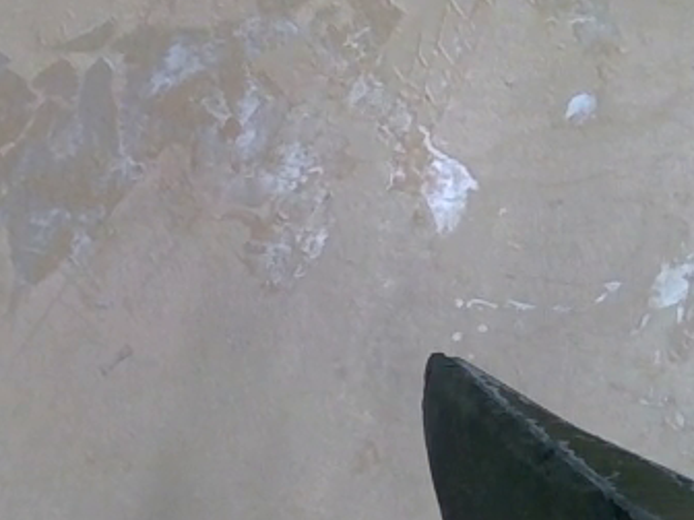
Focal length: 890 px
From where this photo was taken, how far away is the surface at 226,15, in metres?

0.304 metres

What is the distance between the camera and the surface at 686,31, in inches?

11.3 inches

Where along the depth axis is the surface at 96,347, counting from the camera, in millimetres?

280 millimetres

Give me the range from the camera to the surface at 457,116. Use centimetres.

28.7 centimetres

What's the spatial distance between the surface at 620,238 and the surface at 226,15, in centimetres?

14.7 centimetres

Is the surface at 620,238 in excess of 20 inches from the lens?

no

